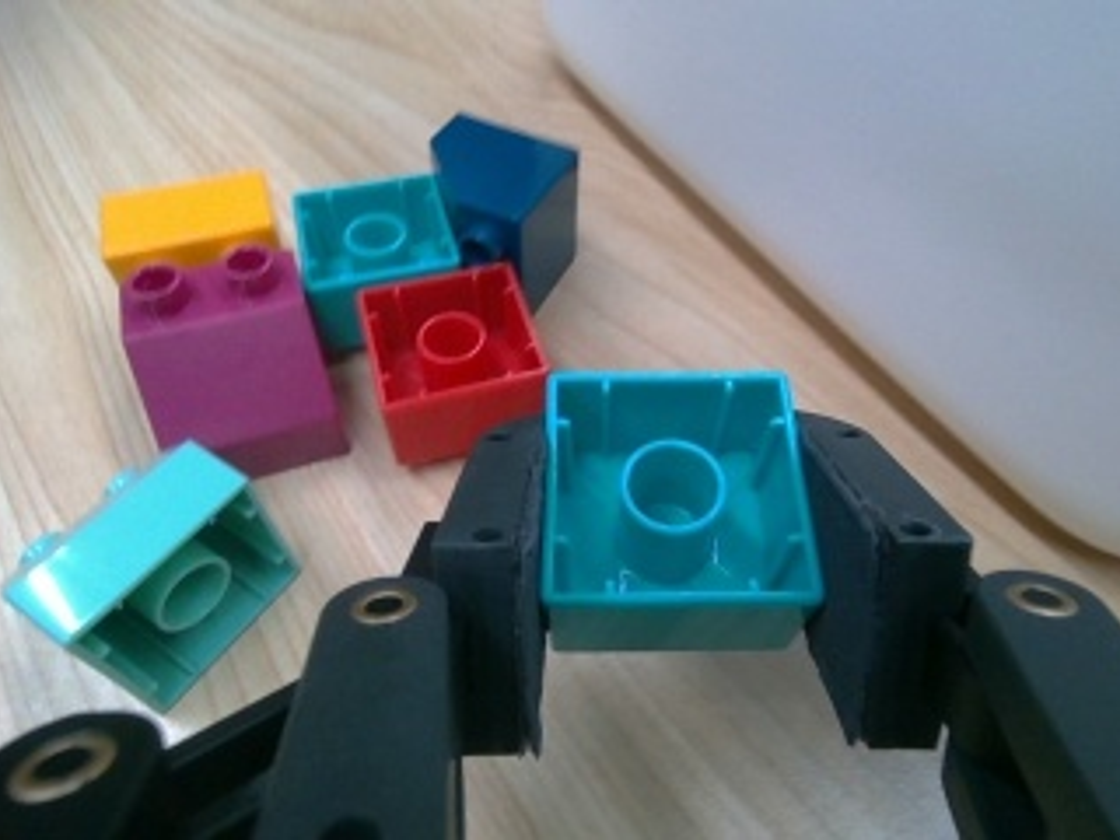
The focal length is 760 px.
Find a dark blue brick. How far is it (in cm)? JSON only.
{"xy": [509, 197], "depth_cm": 15.8}
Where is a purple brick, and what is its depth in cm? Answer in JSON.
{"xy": [229, 362], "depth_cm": 13.8}
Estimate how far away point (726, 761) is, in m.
0.124
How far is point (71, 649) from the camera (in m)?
0.101
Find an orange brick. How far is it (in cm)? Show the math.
Location: (190, 218)
Opposite edges: (103, 237), (272, 208)
Span in pixels = √((272 - 103)² + (237 - 208)²) = 171 px
Physical span ≈ 3.2 cm
Distance from the camera = focal length × physical span / span in pixels = 760 × 3.2 / 171 = 14.2 cm
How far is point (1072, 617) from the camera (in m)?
0.061
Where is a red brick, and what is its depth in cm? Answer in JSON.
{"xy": [449, 355], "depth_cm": 15.4}
